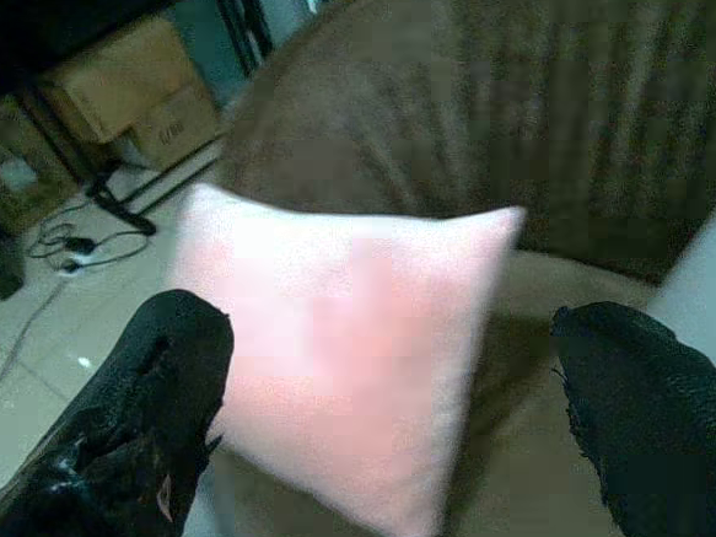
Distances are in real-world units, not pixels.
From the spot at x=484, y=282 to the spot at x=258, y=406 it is 0.22 m.
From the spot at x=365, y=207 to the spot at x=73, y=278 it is 1.25 m.
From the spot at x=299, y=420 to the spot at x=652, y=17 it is 0.50 m.
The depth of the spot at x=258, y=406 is 0.43 m.
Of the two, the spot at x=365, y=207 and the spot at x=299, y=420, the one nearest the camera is the spot at x=299, y=420.
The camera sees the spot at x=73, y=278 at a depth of 1.52 m.
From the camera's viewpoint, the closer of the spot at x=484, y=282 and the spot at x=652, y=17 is the spot at x=484, y=282.
